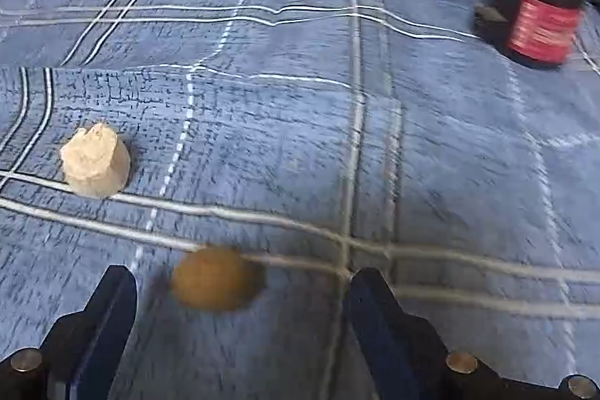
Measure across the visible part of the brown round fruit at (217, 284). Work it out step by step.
Actual size ≈ 1.8 cm
Endpoints: (217, 246), (217, 310)
Size in pixels = 310 - 246 = 64 px
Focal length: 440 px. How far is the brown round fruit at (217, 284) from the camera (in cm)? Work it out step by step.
Depth = focal length * actual size / size in pixels = 440 * 1.8 / 64 = 12.4 cm
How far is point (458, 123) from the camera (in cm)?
17.0
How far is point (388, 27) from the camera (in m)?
0.221
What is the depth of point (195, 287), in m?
0.120
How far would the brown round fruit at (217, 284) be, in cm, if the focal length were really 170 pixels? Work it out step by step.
Depth = focal length * actual size / size in pixels = 170 * 1.8 / 64 = 4.8 cm
